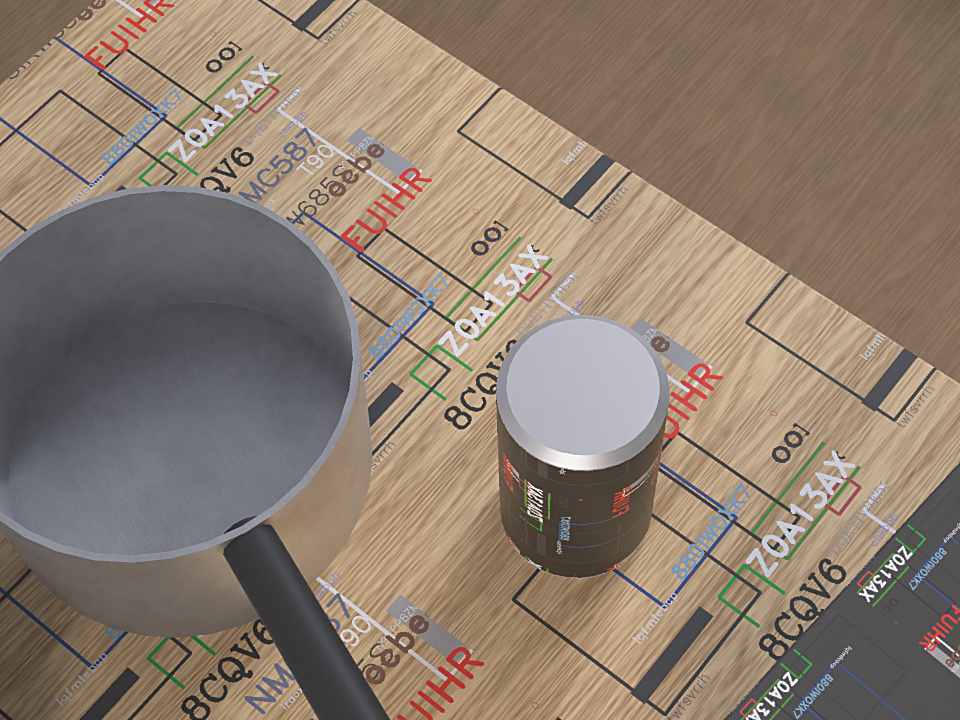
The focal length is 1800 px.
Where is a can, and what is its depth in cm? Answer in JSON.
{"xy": [579, 443], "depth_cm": 67.0}
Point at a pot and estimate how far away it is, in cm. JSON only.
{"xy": [185, 423], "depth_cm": 80.9}
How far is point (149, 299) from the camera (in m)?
0.829
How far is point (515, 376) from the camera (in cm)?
68.3
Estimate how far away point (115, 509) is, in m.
0.790
